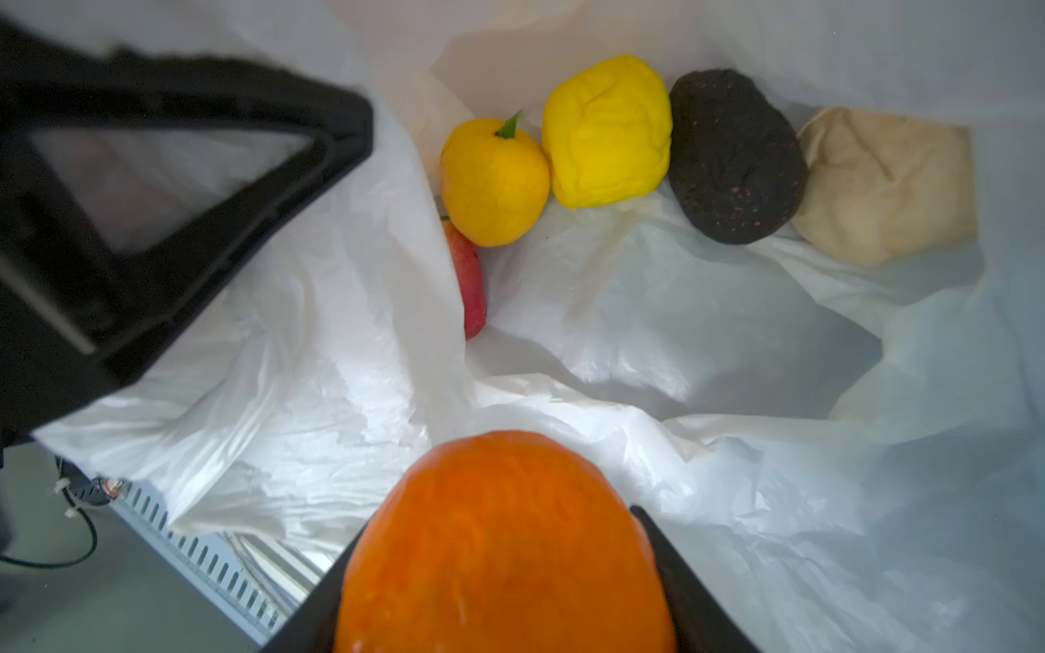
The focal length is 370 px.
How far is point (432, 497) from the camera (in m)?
0.066
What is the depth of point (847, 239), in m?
0.178
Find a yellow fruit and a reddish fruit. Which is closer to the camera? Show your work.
Yellow fruit: at (607, 112), depth ~ 17.8 cm
Reddish fruit: at (473, 291), depth ~ 22.2 cm
Depths: 17.8 < 22.2
Answer: yellow fruit
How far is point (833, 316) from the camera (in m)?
0.209
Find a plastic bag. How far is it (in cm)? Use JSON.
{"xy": [843, 509], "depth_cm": 20.6}
